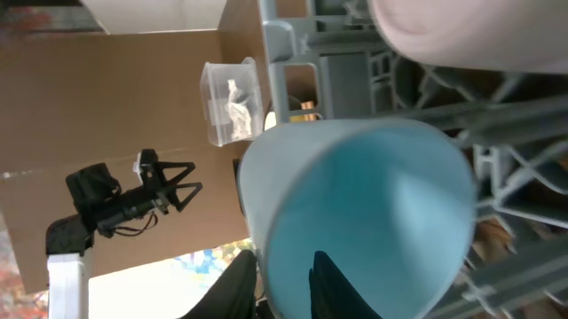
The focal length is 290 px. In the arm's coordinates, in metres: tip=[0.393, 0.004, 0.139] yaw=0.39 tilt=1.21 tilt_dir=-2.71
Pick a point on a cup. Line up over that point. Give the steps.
Cup: at (373, 204)
Going straight down, the gripper lands at: (435, 219)
Gap right in the picture ≈ -0.028 m
Gap up in the picture ≈ -0.010 m (measured in the arm's xy plane; from this camera angle, the point appears above the landing spot)
Picture right, in the arm's axes = (cos(yaw), sin(yaw)) = (cos(0.39), sin(0.39)) = (0.925, 0.380)
Picture up, in the arm's axes = (-sin(yaw), cos(yaw)) = (-0.380, 0.925)
Move = gap right × picture right + gap up × picture up = -0.028 × (0.925, 0.380) + (-0.010) × (-0.380, 0.925) = (-0.022, -0.020) m
Target = tip + move = (0.393, 0.004) + (-0.022, -0.020) = (0.371, -0.016) m
Distance to move = √((-0.022)² + (-0.020)²) = 0.030 m
Lined up to begin with (within 0.02 m)? 0.030 ≥ 0.02, so no
